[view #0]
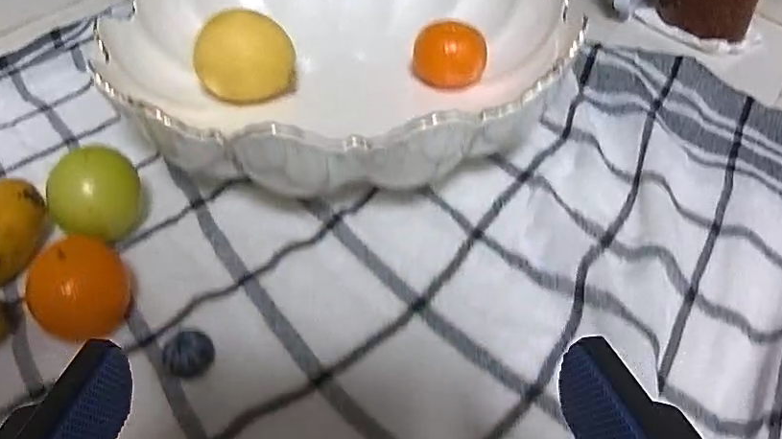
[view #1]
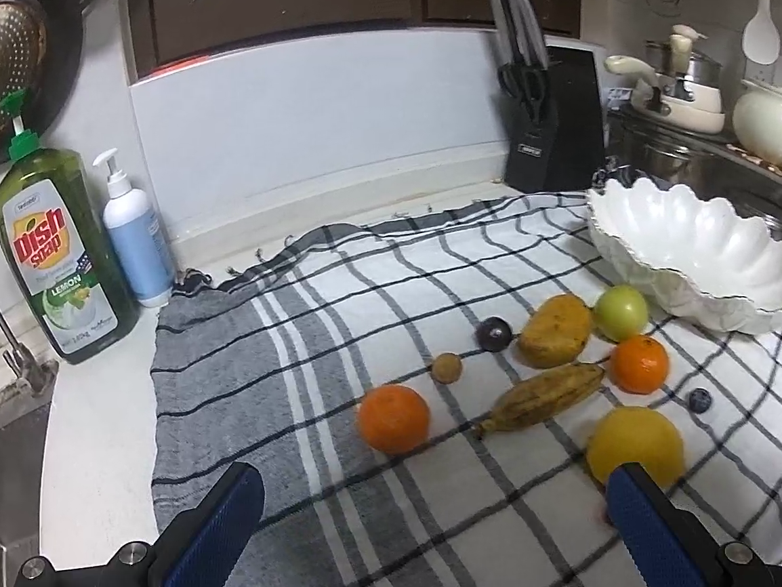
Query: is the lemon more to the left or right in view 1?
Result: Right.
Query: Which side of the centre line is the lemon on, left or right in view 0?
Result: Left.
